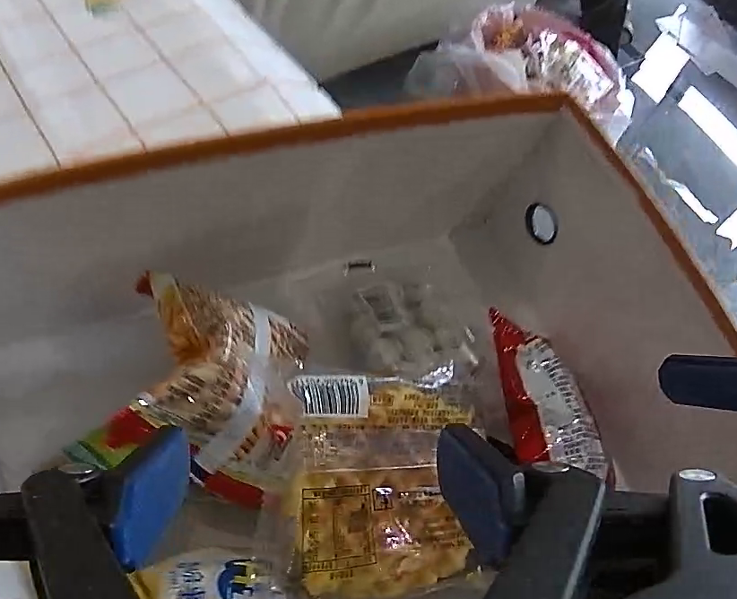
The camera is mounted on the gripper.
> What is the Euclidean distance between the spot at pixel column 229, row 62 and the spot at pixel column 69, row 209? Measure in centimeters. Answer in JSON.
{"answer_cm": 24}
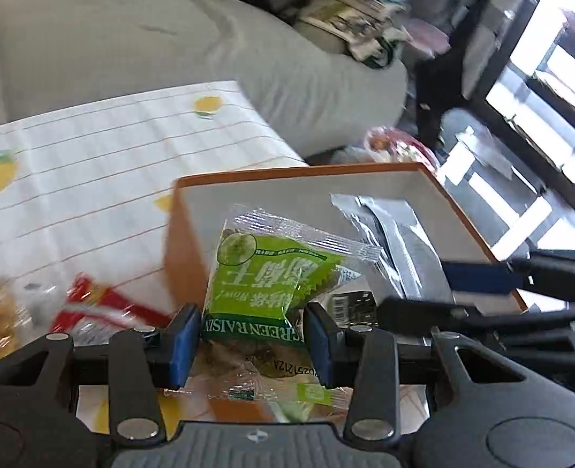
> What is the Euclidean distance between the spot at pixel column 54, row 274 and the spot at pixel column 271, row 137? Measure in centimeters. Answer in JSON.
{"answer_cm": 37}
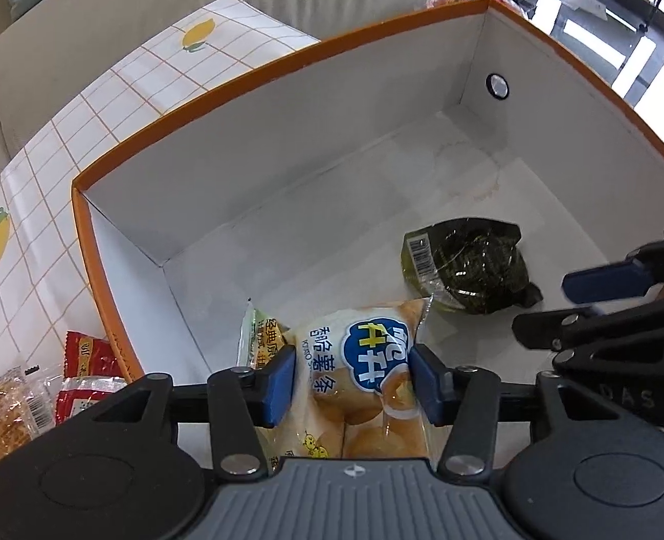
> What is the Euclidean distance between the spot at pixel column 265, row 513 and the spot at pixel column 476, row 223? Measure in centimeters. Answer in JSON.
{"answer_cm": 22}
